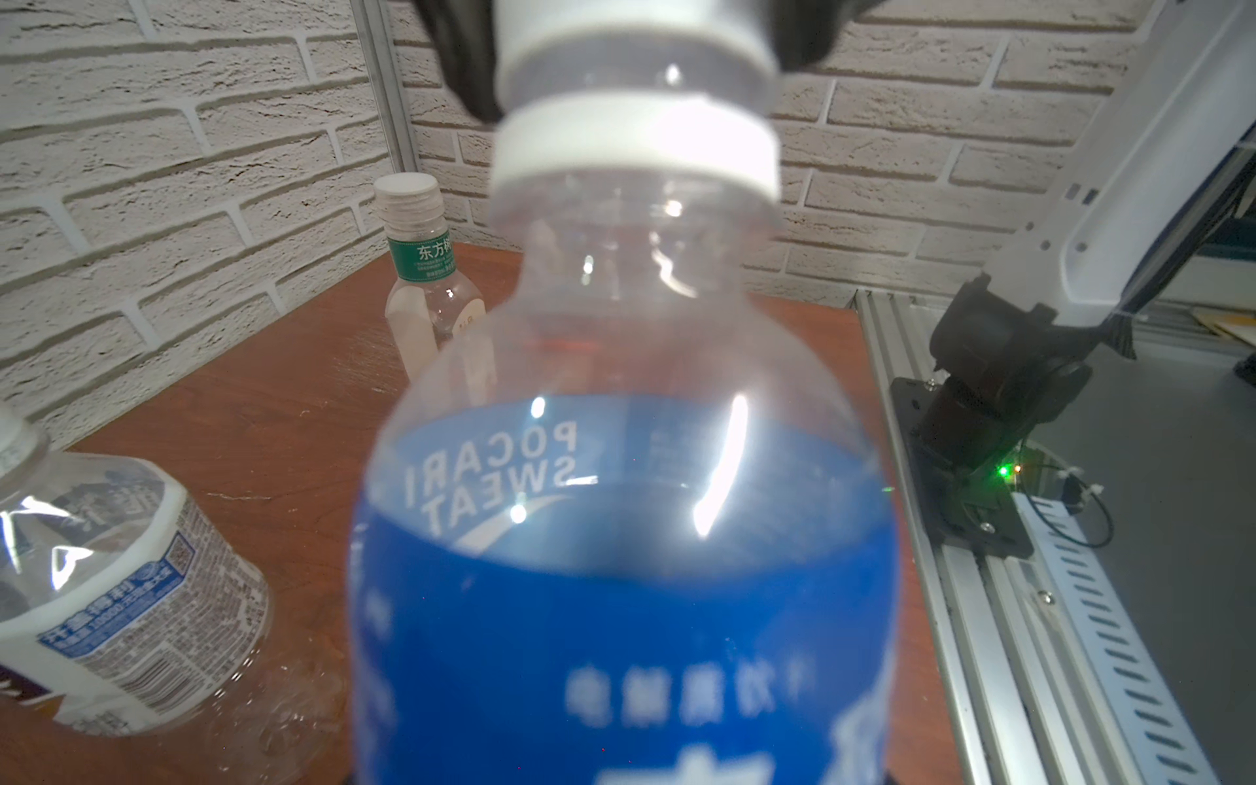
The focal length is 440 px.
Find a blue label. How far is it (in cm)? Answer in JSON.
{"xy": [120, 606], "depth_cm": 13.4}
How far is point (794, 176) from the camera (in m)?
0.58
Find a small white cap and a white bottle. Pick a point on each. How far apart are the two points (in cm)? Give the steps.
Small white cap: pixel (407, 197), depth ≈ 27.8 cm
White bottle: pixel (434, 306), depth ≈ 32.0 cm
Difference in the image plane ≈ 5.6 cm
Depth difference = 32.0 - 27.8 = 4.2 cm
Total distance = sqrt(difference in the image plane^2 + depth difference^2) = sqrt(5.6^2 + 4.2^2) = 7.0 cm
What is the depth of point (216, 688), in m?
0.17
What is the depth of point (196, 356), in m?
0.51
